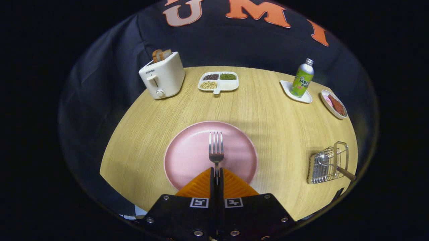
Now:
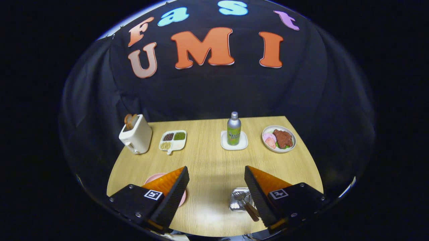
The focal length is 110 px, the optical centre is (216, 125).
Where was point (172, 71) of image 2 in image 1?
[220, 19]
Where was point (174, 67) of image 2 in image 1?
[223, 16]
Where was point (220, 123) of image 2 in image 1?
[274, 74]
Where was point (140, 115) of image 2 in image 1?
[175, 52]
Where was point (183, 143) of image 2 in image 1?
[236, 84]
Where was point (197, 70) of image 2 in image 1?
[252, 22]
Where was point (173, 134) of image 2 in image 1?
[218, 75]
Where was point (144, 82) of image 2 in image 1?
[180, 30]
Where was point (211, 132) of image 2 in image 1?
[267, 79]
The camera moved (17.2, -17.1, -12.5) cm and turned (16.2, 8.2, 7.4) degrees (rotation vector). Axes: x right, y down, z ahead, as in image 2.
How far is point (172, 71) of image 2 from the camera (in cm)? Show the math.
Match in image 1: (220, 19)
Lens distortion: too large to triangulate
Depth by eye ≈ 58.2 cm
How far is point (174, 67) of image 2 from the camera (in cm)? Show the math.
Match in image 1: (223, 16)
Lens distortion: too large to triangulate
Depth by eye ≈ 56.4 cm
